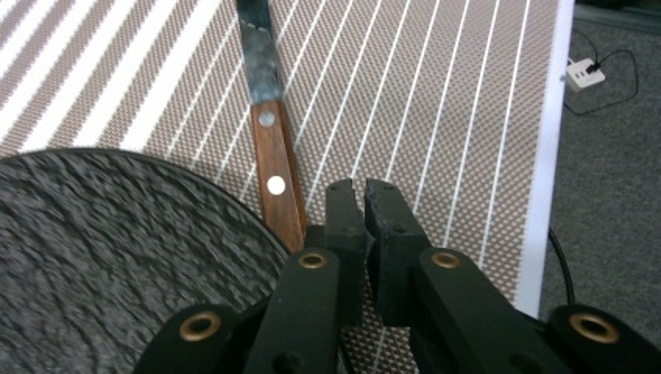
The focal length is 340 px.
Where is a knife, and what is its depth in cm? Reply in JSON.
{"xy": [282, 212], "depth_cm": 12.0}
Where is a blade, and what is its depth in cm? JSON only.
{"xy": [258, 41], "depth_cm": 14.9}
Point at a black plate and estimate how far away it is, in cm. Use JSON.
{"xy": [131, 242], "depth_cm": 11.1}
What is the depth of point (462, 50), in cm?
14.3
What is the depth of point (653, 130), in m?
0.789
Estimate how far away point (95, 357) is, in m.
0.105
